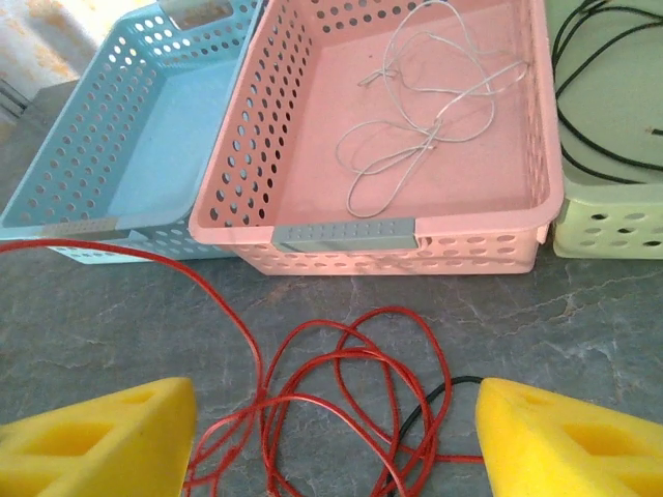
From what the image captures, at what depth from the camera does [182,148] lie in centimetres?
43.4

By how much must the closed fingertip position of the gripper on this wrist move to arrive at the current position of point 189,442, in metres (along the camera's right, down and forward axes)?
(-0.033, 0.009, -0.003)

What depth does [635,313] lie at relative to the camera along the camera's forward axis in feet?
0.722

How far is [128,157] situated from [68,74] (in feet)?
0.962

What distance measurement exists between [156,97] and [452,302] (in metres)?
0.440

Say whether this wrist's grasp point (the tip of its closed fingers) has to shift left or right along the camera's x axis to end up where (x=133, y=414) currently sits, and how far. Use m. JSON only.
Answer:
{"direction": "left", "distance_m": 0.037}

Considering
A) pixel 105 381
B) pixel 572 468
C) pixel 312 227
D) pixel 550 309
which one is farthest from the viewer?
pixel 105 381

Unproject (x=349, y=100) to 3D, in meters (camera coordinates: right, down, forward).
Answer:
(0.013, -0.134, 0.376)

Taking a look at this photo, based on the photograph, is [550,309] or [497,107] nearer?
[550,309]

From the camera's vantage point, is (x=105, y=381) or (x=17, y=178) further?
(x=17, y=178)

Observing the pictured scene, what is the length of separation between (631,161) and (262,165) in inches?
10.09

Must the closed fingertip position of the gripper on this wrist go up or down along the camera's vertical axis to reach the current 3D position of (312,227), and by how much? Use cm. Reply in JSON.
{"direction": "up", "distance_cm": 4.5}

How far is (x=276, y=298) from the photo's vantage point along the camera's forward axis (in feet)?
1.005

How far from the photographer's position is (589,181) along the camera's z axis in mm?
259

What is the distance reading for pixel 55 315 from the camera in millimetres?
385

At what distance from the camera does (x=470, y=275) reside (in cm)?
26.2

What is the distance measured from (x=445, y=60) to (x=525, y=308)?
232 mm

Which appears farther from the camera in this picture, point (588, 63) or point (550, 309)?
point (588, 63)

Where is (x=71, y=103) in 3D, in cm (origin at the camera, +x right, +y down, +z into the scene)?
(-26.4, -14.2, 40.1)

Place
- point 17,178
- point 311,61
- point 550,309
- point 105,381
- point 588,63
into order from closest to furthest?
point 550,309 → point 588,63 → point 105,381 → point 311,61 → point 17,178

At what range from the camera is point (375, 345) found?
0.263 m

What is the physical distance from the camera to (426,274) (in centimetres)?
27.3

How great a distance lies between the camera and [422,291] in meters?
0.269

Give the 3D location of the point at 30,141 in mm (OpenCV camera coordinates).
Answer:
(-441, -150, 579)

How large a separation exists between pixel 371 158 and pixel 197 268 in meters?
0.175

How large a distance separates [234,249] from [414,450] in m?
0.164

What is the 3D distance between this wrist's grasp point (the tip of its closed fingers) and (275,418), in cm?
19.2
